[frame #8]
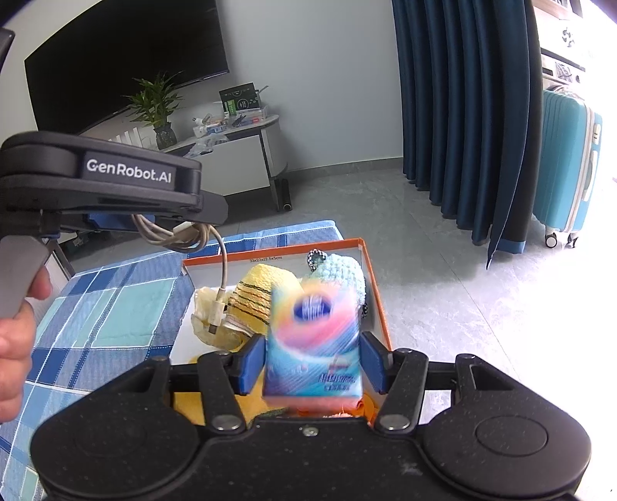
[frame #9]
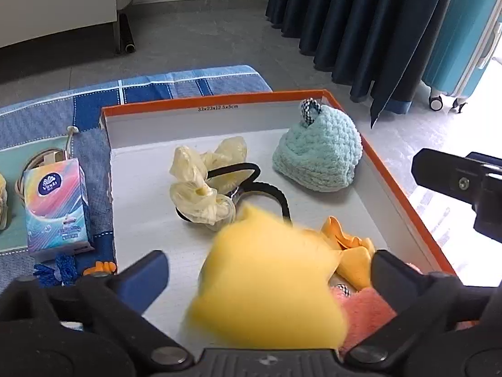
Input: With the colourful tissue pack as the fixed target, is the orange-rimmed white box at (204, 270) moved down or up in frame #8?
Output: Down
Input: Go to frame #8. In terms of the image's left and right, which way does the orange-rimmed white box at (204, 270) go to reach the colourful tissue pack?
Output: Right
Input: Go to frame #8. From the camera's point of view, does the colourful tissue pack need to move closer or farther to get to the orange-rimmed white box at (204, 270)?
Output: Farther
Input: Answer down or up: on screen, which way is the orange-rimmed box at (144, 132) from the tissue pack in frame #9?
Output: Up
